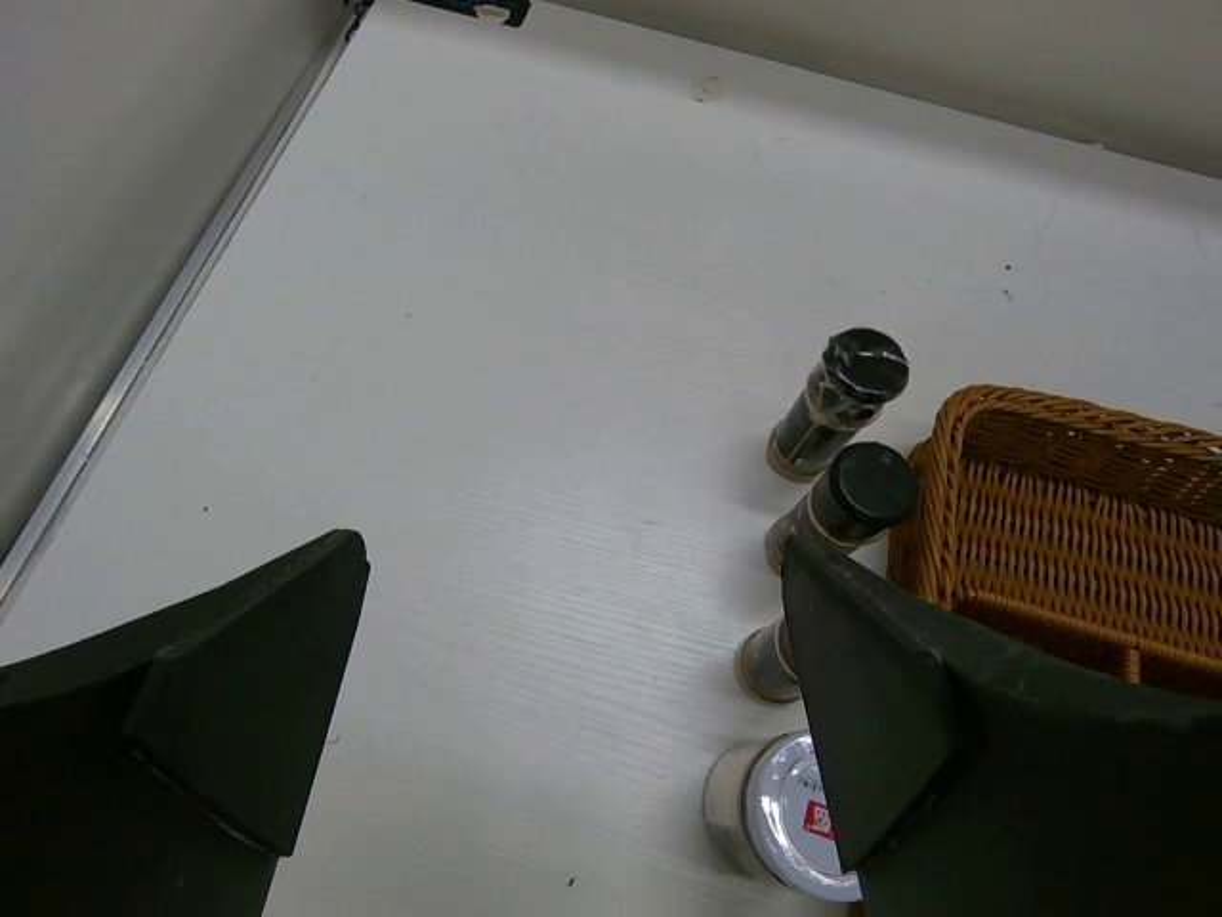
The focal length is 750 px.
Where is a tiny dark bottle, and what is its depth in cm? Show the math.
Pixel: (860, 373)
Edges: (807, 377), (858, 429)
Apparent span = √((858 - 807)² + (429 - 377)²) = 73 px
True span ≈ 3.6 cm
Depth = focal length × true span / apparent span = 750 × 3.6 / 73 = 37.0 cm
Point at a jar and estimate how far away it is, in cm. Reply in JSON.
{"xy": [766, 669], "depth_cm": 35.9}
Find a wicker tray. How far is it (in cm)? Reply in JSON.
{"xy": [1062, 530], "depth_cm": 43.4}
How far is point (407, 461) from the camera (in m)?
0.426
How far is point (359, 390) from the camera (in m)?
0.442
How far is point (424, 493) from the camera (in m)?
0.419
